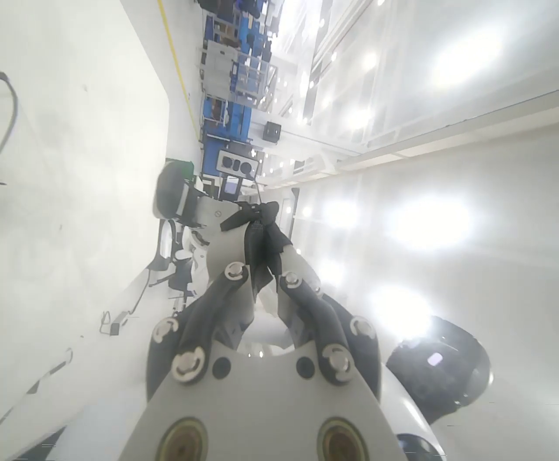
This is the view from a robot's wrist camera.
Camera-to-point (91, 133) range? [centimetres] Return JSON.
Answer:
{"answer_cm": 31.6}
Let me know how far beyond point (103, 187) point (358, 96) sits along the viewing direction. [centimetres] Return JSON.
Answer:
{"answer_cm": 464.7}
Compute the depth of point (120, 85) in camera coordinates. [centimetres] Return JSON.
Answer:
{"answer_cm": 37.7}
